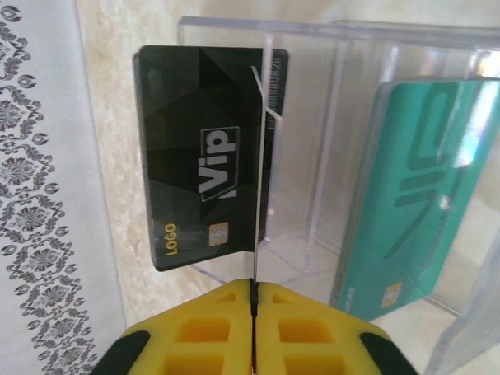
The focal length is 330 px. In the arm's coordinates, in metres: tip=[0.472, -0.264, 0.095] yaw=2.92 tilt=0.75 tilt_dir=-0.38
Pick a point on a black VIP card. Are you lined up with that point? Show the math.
Black VIP card: at (198, 94)
Spot straight below the gripper: (371, 213)
Error right in the image ~ -0.038 m
Error up in the image ~ 0.054 m
Image right, in the arm's axes = (cos(yaw), sin(yaw)) = (cos(2.92), sin(2.92)) = (-0.976, 0.220)
Image up, in the arm's axes = (-sin(yaw), cos(yaw)) = (-0.220, -0.976)
Move = error right * image right + error up * image up = -0.038 * (-0.976, 0.220) + 0.054 * (-0.220, -0.976) = (0.025, -0.061) m
Target = tip + move = (0.472, -0.264) + (0.025, -0.061) = (0.497, -0.325) m
Distance to move = sqrt(0.025**2 + (-0.061)**2) = 0.066 m
Lined up (within 0.02 m)? 0.066 >= 0.02, so no
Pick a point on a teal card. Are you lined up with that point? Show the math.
Teal card: at (435, 128)
Spot straight below the gripper: (371, 213)
Error right in the image ~ 0.029 m
Error up in the image ~ 0.049 m
Image right, in the arm's axes = (cos(yaw), sin(yaw)) = (cos(2.92), sin(2.92)) = (-0.976, 0.220)
Image up, in the arm's axes = (-sin(yaw), cos(yaw)) = (-0.220, -0.976)
Move = error right * image right + error up * image up = 0.029 * (-0.976, 0.220) + 0.049 * (-0.220, -0.976) = (-0.039, -0.041) m
Target = tip + move = (0.472, -0.264) + (-0.039, -0.041) = (0.433, -0.305) m
Distance to move = sqrt((-0.039)**2 + (-0.041)**2) = 0.057 m
Lined up (within 0.02 m)? 0.057 >= 0.02, so no
